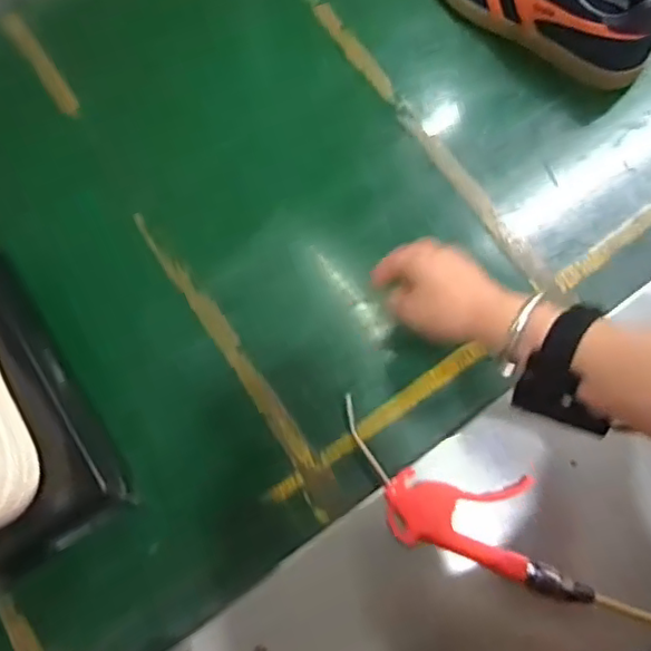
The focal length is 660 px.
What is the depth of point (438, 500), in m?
0.569
